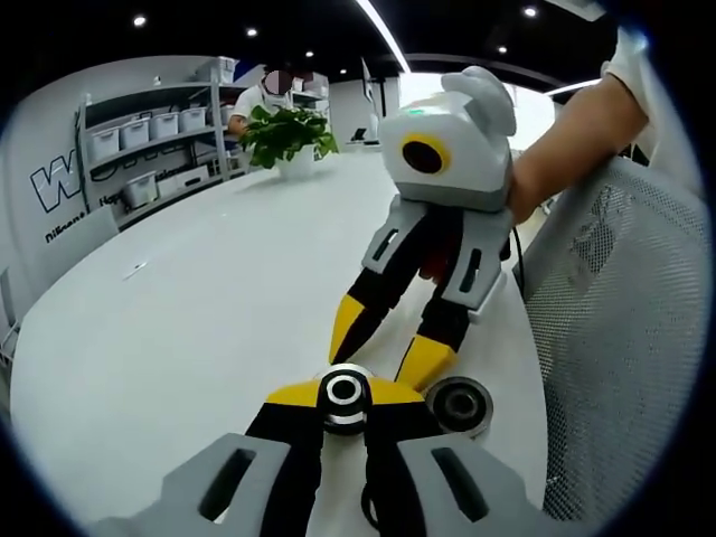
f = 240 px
Which is at less depth: the spot at 416,153 or the spot at 335,104?
(1) the spot at 335,104 (2) the spot at 416,153
(2)

depth from camera for the spot at 188,160
(1) 2.028 m (2) 1.103 m
(1)

Could you estimate how far the spot at 208,269 is from the camera?
(1) 0.172 m (2) 0.289 m
(2)

